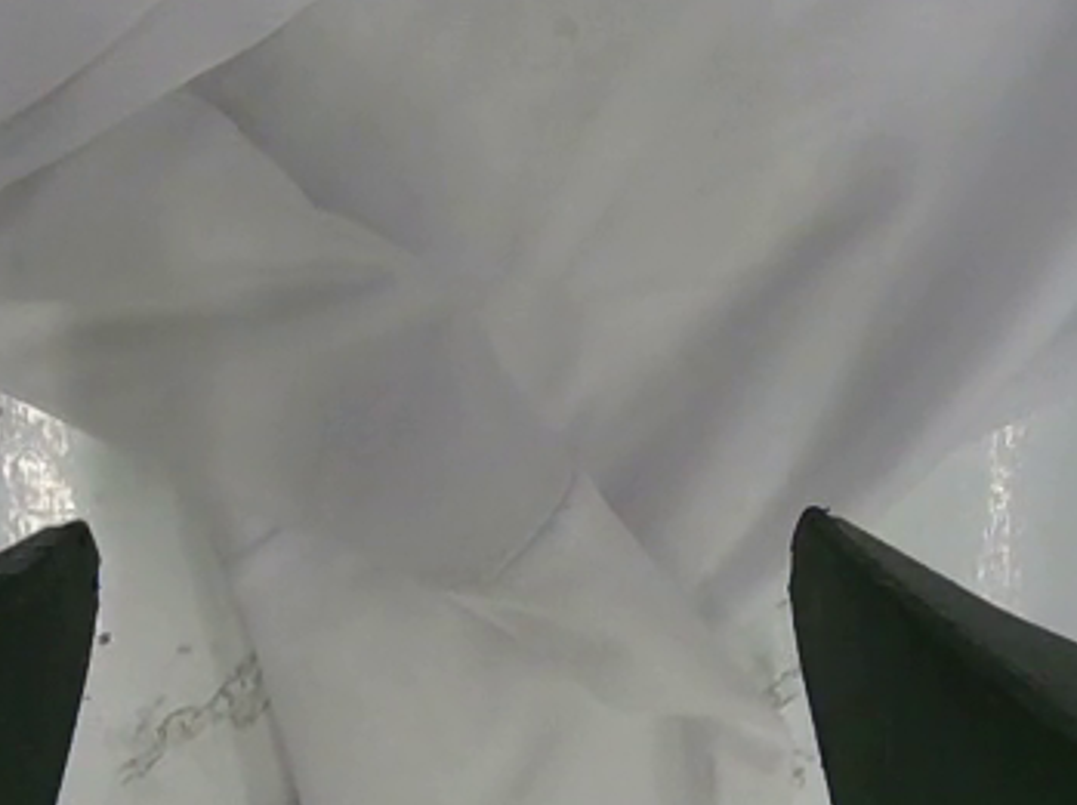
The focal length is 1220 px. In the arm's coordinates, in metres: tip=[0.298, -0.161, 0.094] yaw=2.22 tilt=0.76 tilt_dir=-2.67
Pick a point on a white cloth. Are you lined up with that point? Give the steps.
White cloth: pixel (939, 35)
Going straight down, the gripper lands at: (376, 445)
Gap right in the image ≈ 0.110 m
Gap up in the image ≈ 0.077 m
Image right, in the arm's axes = (cos(yaw), sin(yaw)) = (cos(2.22), sin(2.22)) = (-0.605, 0.797)
Image up, in the arm's axes = (-sin(yaw), cos(yaw)) = (-0.797, -0.605)
Move = gap right × image right + gap up × image up = 0.110 × (-0.605, 0.797) + 0.077 × (-0.797, -0.605) = (-0.128, 0.041) m
Goal = tip + move = (0.298, -0.161) + (-0.128, 0.041) = (0.170, -0.120) m
Length of the move = √((-0.128)² + 0.041²) = 0.134 m
Lined up (within 0.02 m)? 0.134 ≥ 0.02, so no
